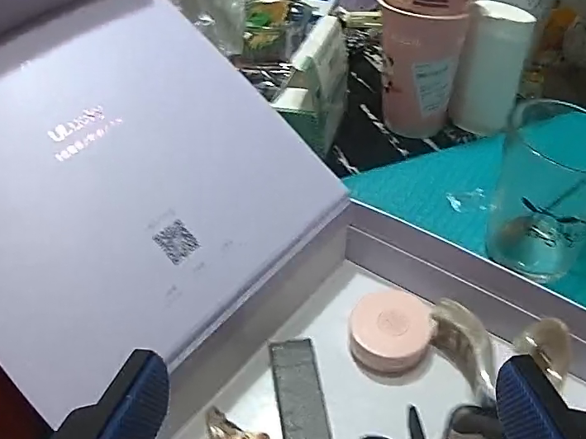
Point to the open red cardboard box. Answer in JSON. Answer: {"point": null}
